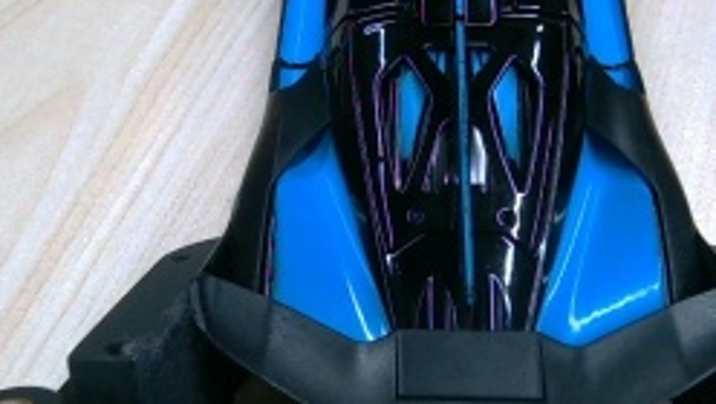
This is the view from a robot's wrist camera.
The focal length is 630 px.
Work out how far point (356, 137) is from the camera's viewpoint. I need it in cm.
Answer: 8.0
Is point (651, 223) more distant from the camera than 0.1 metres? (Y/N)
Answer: N
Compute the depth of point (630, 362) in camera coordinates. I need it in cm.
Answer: 6.2
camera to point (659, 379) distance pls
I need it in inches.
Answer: 2.4
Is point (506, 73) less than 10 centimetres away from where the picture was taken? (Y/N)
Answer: Y
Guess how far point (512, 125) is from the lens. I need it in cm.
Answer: 7.8
